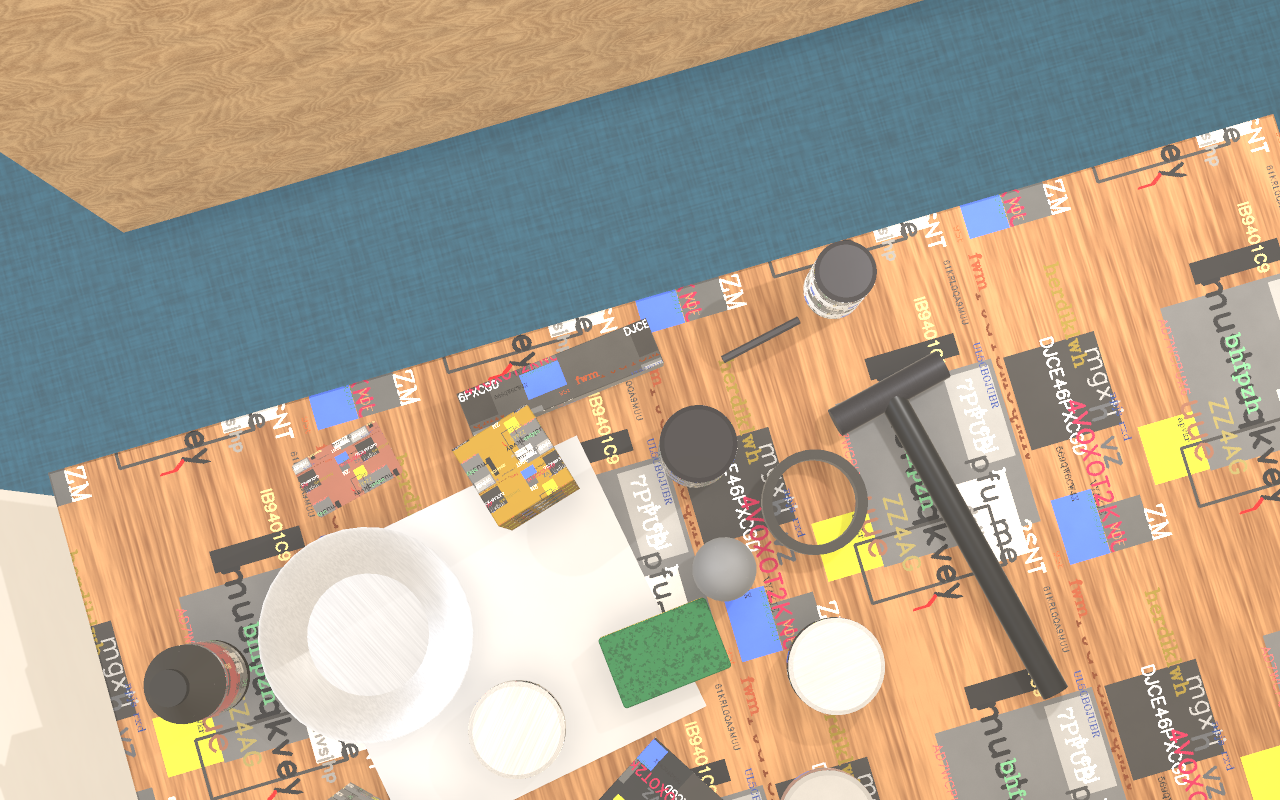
i need the depth for the sponge seen at (664, 652)
Use feet.
=> Approx. 6.5 feet
What is the depth value of the bottle seen at (196, 681) in feet?
=> Approx. 6.1 feet
How far is the box seen at (564, 376) from me, looking through this camera in feet?
=> Approx. 6.6 feet
Tell me: point (814, 180) or the plate seen at (366, 635), which is nearer the camera?
=> The plate seen at (366, 635)
Given point (606, 301) and point (591, 400), return the one closer to the camera.
=> Point (591, 400)
Tell me how far into the scene point (554, 522) sits, measured from the camera. Use feet.
=> Approx. 6.7 feet
What's the z-distance of point (17, 641) from the camera in feet?
=> Approx. 6.7 feet
